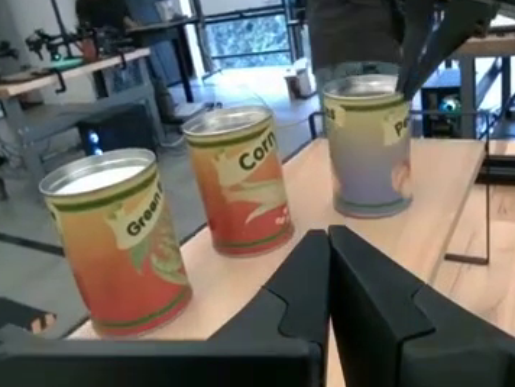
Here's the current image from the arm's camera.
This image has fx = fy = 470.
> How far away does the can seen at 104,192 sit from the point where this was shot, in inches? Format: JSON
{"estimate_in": 10.0}
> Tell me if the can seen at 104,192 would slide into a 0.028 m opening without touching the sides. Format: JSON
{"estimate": false}
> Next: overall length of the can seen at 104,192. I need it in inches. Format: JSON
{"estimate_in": 4.4}
